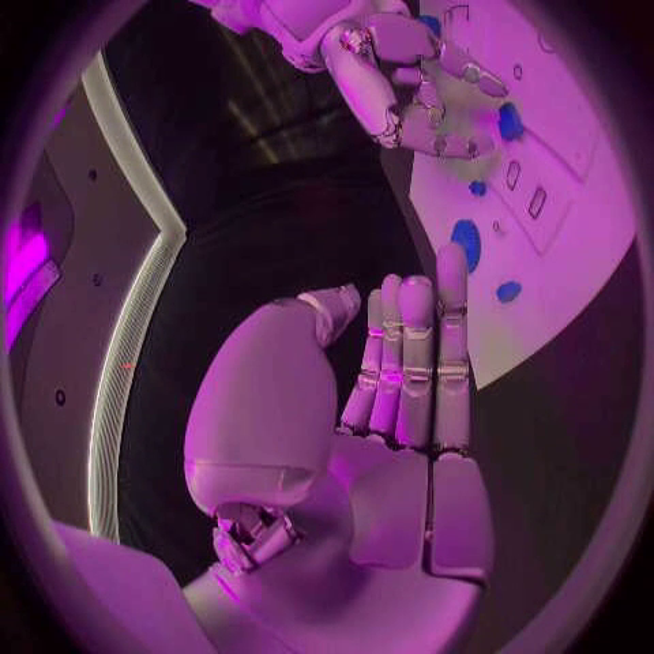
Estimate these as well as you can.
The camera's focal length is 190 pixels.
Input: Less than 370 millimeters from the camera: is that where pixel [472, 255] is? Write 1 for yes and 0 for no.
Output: 1
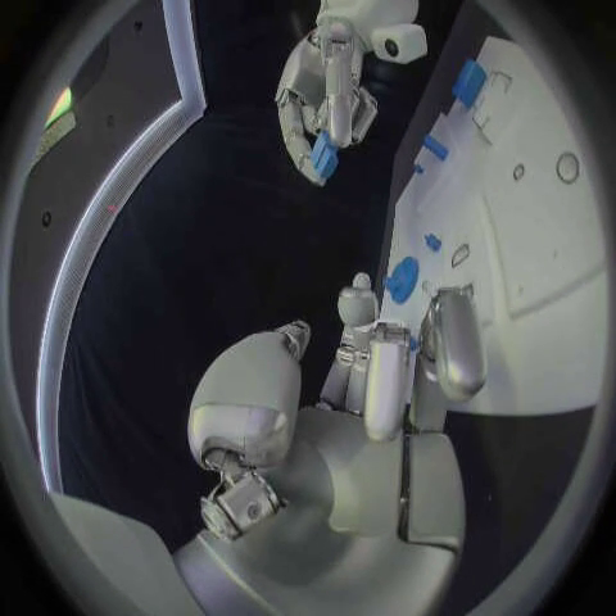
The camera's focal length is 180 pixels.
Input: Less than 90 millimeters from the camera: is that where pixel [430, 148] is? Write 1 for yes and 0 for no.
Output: 0
